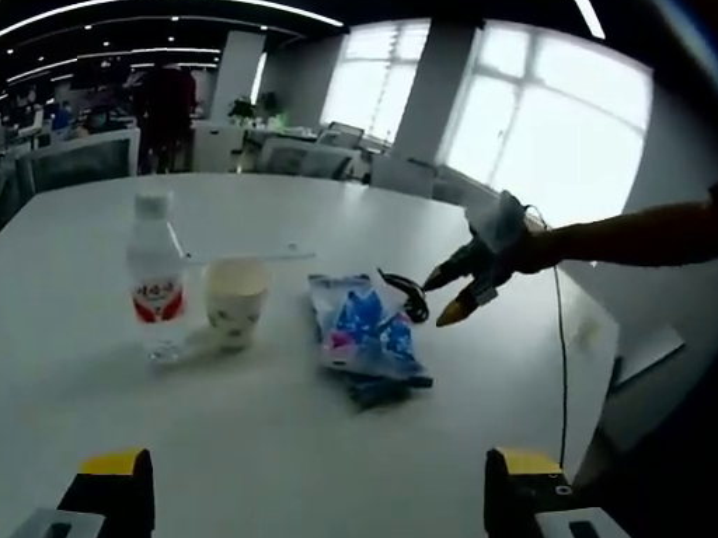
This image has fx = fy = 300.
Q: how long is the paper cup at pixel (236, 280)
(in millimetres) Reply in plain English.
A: The longest side of the paper cup at pixel (236, 280) is approximately 101 millimetres.
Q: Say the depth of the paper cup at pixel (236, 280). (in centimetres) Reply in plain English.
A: The z-distance from the camera to the paper cup at pixel (236, 280) is 30.2 centimetres.
